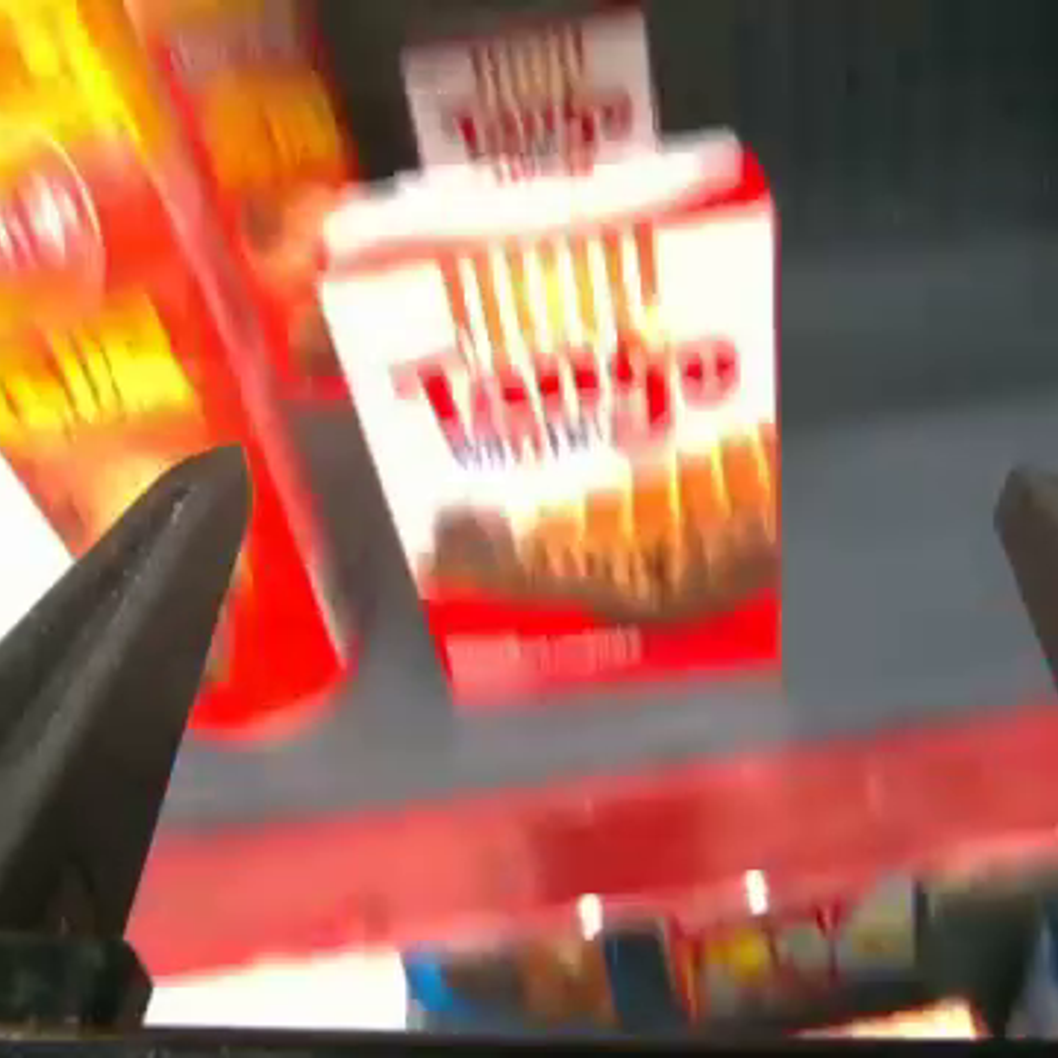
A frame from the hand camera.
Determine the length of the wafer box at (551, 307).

approx. 0.139 m

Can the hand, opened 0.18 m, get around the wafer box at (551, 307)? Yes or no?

yes

